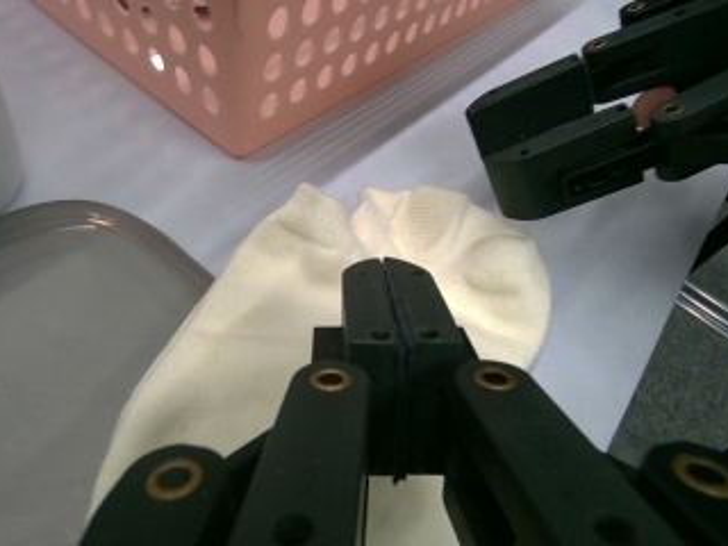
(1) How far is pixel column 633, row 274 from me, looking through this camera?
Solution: Close to 7.5 inches.
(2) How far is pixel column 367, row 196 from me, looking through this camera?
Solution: Close to 6.5 inches.
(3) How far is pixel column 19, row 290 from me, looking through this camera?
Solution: Close to 5.3 inches.
